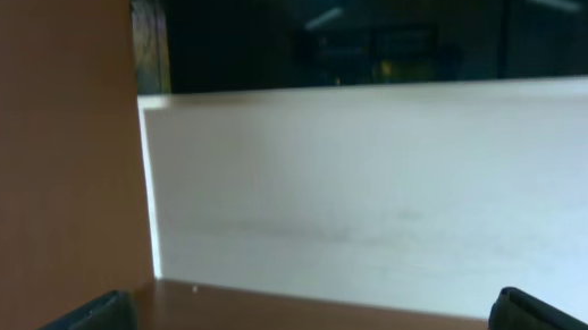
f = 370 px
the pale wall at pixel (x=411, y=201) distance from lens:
0.599 m.
